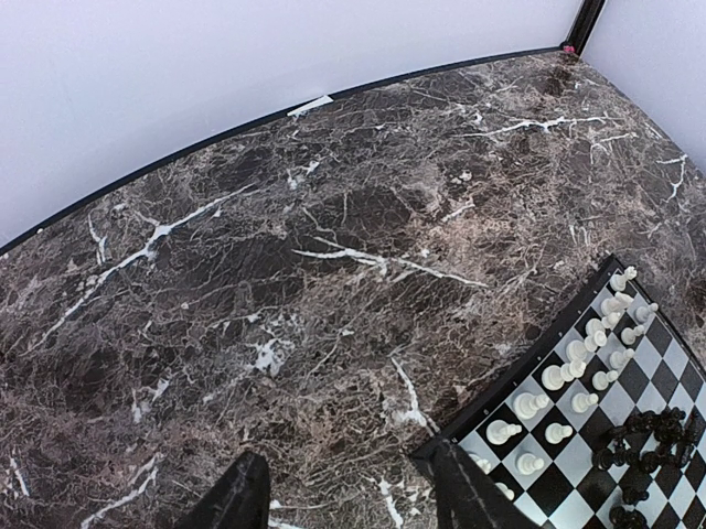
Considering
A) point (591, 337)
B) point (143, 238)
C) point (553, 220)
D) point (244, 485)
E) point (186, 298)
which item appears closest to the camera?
point (244, 485)

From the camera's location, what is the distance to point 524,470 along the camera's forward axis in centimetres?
22.3

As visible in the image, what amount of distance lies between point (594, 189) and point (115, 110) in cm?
54.1

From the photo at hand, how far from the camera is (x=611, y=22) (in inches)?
19.76

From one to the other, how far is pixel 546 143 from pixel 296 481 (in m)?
0.452

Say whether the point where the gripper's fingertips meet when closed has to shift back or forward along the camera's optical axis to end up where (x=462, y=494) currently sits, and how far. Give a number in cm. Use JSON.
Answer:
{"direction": "back", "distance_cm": 2.6}

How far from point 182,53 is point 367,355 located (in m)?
0.334

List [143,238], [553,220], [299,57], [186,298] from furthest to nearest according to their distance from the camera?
[299,57], [553,220], [143,238], [186,298]

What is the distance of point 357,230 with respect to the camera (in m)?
0.337

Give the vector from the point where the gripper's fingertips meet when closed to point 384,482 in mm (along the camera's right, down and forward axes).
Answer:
(27, 100, 146)

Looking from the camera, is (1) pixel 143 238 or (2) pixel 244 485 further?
(1) pixel 143 238

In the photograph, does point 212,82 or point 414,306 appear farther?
point 212,82

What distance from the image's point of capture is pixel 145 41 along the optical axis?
0.926 feet

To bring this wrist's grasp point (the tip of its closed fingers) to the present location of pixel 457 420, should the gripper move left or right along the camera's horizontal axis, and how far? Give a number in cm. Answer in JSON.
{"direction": "right", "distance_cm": 7.8}

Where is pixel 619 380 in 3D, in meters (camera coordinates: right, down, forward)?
(0.236, 0.098, 0.254)

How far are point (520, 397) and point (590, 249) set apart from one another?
19.2cm

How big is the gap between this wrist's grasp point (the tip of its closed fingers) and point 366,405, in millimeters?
181

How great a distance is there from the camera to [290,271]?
0.316 meters

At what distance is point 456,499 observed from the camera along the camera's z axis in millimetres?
67

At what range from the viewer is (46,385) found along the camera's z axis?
0.255 m

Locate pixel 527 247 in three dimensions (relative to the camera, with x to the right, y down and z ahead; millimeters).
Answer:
(177, -18, 335)

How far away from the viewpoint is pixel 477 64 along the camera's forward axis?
0.488 meters

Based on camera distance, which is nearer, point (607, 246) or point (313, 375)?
point (313, 375)

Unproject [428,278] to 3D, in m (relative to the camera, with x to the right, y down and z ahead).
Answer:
(0.072, 0.011, 0.317)

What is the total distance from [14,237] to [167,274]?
0.828 ft

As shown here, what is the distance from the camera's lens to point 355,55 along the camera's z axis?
42.4 centimetres

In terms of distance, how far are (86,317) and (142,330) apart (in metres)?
0.065
